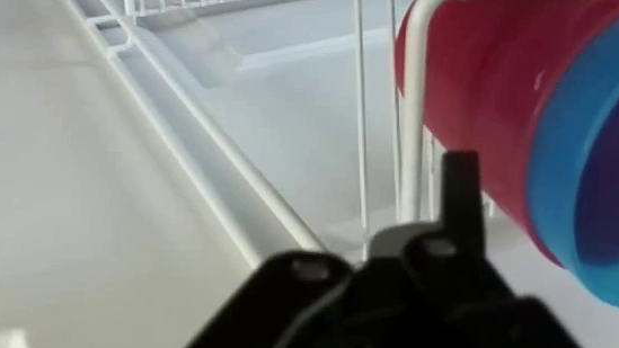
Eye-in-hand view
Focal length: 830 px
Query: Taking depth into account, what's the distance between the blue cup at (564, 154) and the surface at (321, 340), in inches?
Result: approximately 3.9 in
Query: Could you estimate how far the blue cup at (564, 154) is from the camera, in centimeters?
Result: approximately 18.7 cm
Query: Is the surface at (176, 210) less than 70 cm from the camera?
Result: yes
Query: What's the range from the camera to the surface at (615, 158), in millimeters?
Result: approximately 220 mm
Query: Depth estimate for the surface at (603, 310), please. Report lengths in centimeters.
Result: approximately 28.1 cm
